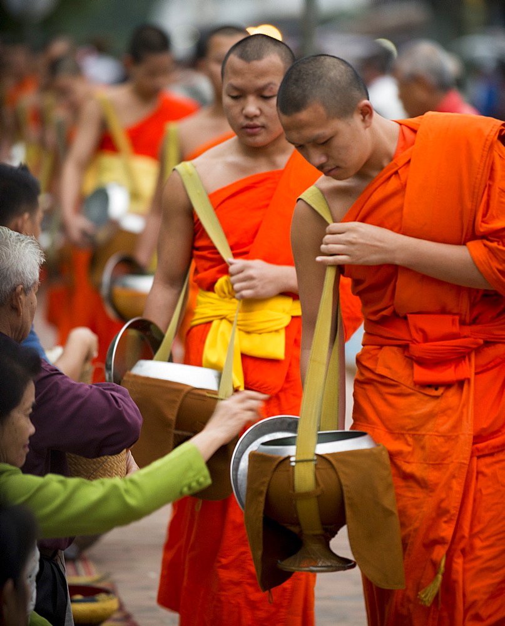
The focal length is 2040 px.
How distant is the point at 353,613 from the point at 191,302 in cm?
172

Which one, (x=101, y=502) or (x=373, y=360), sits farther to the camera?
(x=373, y=360)

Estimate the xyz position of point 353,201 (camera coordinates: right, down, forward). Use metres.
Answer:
(0.29, -0.32, 5.86)

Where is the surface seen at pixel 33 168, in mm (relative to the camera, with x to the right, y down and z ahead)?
(-2377, -1572, 22094)

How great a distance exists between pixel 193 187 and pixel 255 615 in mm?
1521

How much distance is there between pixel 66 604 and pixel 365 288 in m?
1.33

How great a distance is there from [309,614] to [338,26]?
179 feet

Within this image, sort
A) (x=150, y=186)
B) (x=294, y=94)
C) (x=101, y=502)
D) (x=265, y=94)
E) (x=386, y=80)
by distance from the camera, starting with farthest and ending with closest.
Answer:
(x=386, y=80) → (x=150, y=186) → (x=265, y=94) → (x=294, y=94) → (x=101, y=502)

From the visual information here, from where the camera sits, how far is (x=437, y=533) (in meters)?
5.67

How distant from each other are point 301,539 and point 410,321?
735mm

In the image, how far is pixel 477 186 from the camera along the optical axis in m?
5.51

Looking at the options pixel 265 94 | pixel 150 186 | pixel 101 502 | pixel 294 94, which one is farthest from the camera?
pixel 150 186

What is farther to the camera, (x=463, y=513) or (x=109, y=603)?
(x=109, y=603)

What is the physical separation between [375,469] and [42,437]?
95cm

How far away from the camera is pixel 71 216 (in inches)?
499

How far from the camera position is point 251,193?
7215 millimetres

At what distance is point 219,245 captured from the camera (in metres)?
7.12

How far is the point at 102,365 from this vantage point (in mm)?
7980

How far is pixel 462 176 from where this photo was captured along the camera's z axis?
5516 millimetres

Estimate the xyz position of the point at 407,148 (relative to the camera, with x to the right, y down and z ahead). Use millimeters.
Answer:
(438, -468, 5773)

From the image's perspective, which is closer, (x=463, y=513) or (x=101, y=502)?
(x=101, y=502)

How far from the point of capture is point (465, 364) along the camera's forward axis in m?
5.77

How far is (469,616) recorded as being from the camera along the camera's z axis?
18.5 feet
